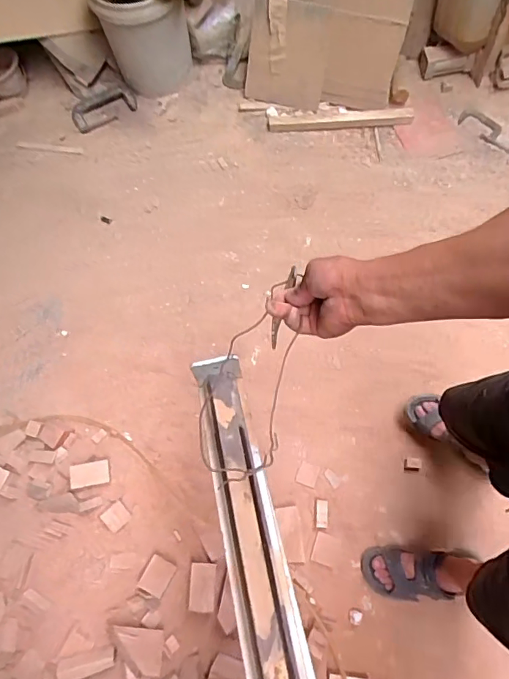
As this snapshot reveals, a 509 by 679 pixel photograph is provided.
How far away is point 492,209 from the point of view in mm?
1608

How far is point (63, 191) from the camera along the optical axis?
158.9 cm

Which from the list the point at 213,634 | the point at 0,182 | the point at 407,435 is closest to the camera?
the point at 213,634

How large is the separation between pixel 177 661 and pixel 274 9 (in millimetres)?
1758

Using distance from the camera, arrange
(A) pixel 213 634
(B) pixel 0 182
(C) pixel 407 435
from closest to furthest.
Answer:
(A) pixel 213 634 < (C) pixel 407 435 < (B) pixel 0 182

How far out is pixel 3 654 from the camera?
3.399ft

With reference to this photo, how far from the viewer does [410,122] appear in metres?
1.658

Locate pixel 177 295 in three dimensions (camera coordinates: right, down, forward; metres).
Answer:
(-0.230, -0.130, 1.436)

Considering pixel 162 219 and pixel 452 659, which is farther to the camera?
pixel 162 219

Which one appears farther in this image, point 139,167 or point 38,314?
point 139,167

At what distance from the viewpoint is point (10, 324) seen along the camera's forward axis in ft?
4.740

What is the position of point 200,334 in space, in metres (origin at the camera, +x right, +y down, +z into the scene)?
(-0.152, -0.015, 1.378)

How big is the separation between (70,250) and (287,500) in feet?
3.218

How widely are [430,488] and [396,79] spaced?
1.349 m

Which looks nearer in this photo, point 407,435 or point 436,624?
point 436,624

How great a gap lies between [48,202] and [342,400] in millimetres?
1133

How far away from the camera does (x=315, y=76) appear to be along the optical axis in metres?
1.605

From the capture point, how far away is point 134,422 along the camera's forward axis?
1.299 meters

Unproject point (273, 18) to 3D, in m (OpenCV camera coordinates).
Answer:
(0.059, -0.989, 1.488)

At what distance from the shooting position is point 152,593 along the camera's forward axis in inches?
42.59

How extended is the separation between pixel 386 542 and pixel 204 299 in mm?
812

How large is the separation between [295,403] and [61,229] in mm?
911

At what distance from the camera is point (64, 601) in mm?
1058
